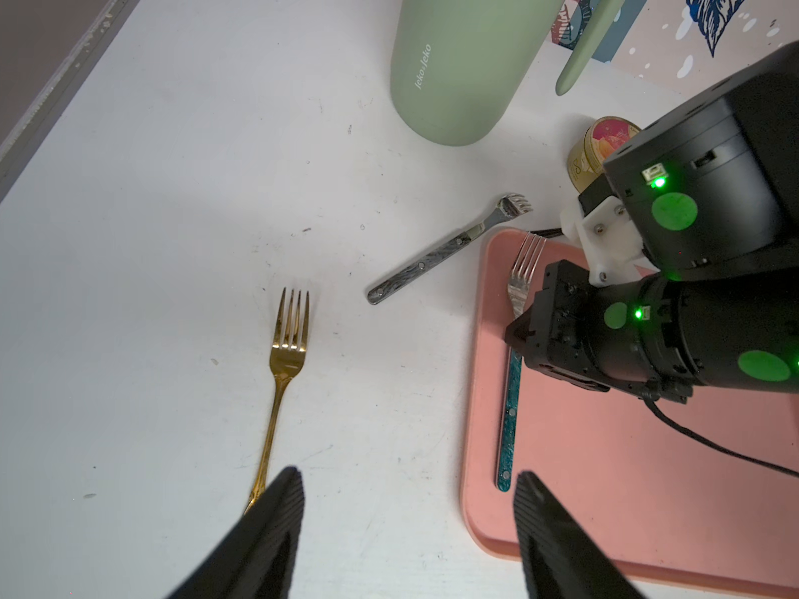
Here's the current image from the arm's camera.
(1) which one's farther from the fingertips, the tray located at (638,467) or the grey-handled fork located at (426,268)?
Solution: The tray
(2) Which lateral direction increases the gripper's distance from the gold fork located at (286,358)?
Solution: Right
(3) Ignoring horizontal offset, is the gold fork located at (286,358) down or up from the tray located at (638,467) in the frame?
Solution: Up
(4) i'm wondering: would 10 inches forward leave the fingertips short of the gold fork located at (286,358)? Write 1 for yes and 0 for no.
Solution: 0
